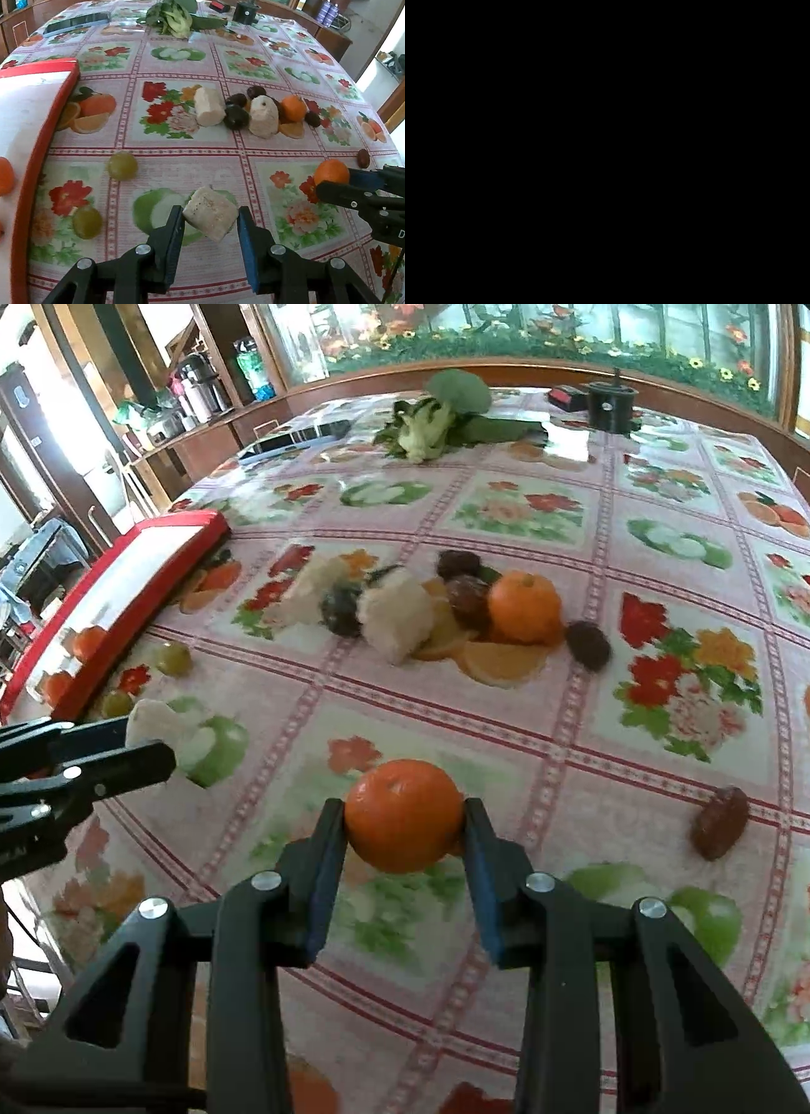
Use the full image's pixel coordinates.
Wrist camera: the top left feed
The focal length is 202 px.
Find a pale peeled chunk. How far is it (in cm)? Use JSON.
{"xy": [212, 216], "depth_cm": 10.9}
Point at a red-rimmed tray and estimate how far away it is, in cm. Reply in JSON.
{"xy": [40, 147], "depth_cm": 12.6}
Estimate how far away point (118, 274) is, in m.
0.061
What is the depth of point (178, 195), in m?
0.161
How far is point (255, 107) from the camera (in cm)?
20.2
